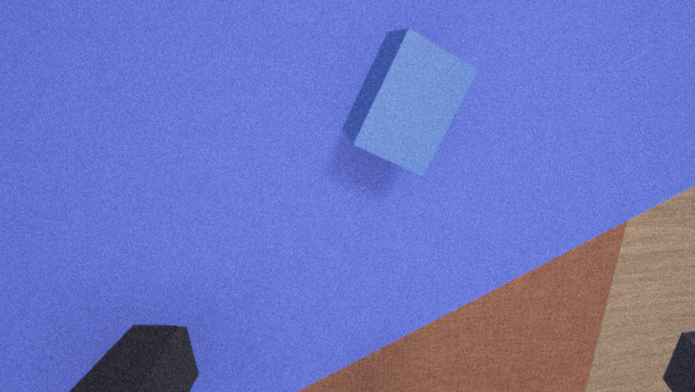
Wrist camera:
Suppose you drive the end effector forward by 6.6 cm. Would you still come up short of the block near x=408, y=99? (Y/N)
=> Y
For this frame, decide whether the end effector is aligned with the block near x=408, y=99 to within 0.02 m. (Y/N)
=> N
